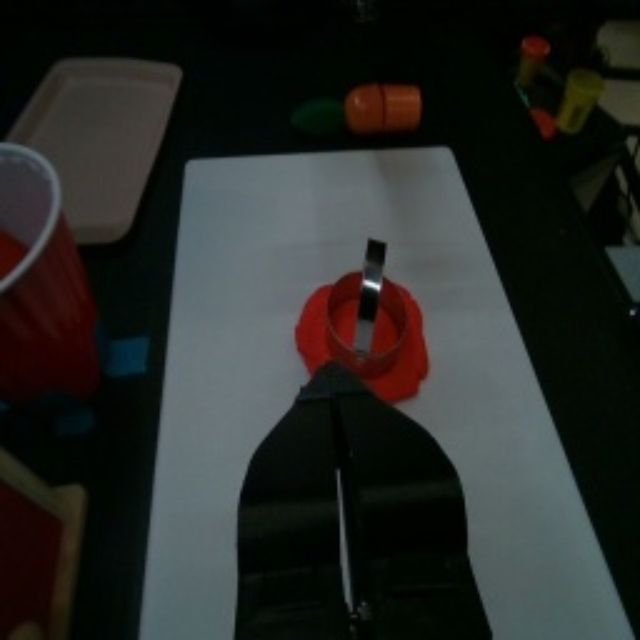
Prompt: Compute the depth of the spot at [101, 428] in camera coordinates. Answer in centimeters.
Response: 26.1 cm.

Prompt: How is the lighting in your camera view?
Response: The scene is dimly lit, with much of the background in darkness.

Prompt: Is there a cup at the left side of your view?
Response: Yes, a red one.

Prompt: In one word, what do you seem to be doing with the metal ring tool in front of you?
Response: Cutting

